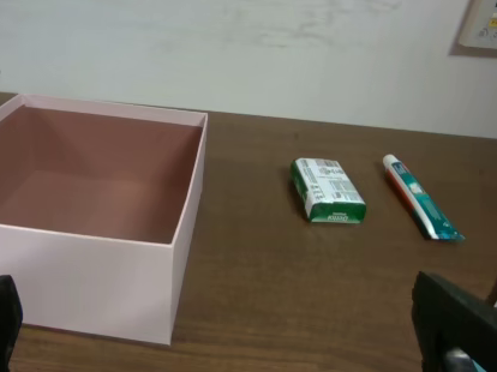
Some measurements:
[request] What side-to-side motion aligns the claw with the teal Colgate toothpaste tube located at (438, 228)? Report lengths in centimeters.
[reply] right 23.1
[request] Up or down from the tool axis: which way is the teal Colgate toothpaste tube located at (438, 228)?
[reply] down
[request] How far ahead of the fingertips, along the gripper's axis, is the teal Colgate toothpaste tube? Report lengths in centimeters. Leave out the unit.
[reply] 25.2
